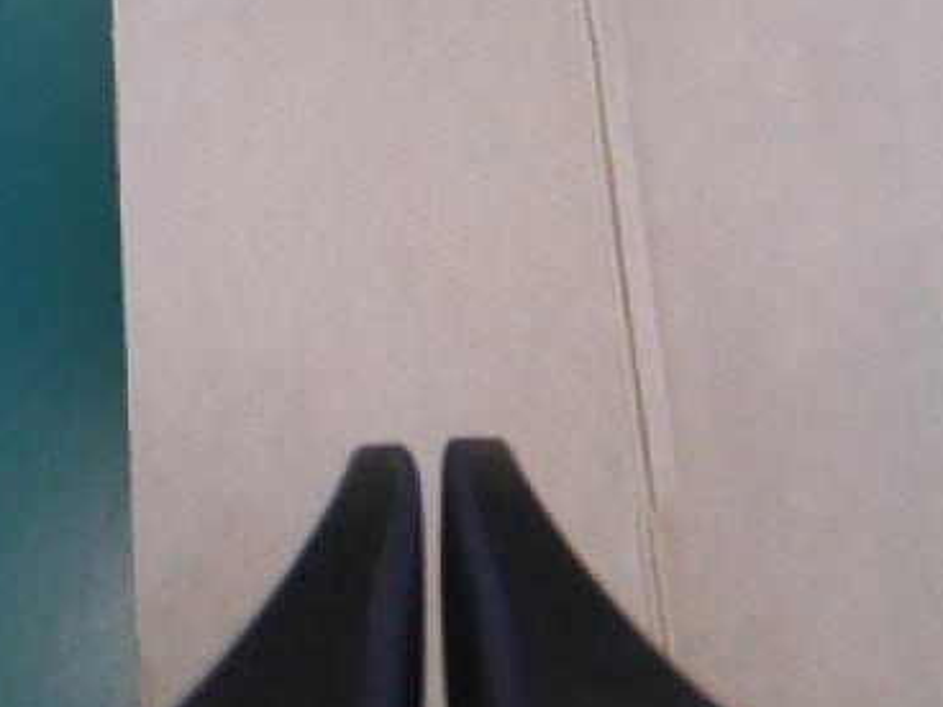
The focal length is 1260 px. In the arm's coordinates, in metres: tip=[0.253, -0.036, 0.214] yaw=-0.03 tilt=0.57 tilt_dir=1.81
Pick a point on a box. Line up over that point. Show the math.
Box: at (352, 165)
Going straight down, the gripper lands at: (548, 484)
Gap right in the picture: about -0.040 m
Gap up in the picture: about 0.069 m
Picture right, in the arm's axes = (cos(yaw), sin(yaw)) = (cos(-0.03), sin(-0.03)) = (1.000, -0.030)
Picture up, in the arm's axes = (-sin(yaw), cos(yaw)) = (0.030, 1.000)
Move = gap right * picture right + gap up * picture up = -0.040 * (1.000, -0.030) + 0.069 * (0.030, 1.000) = (-0.038, 0.070) m
Goal = tip + move = (0.253, -0.036) + (-0.038, 0.070) = (0.215, 0.034) m
Distance to move = sqrt((-0.038)^2 + 0.070^2) = 0.080 m
Lined up already (within 0.02 m)? 0.080 >= 0.02, so no
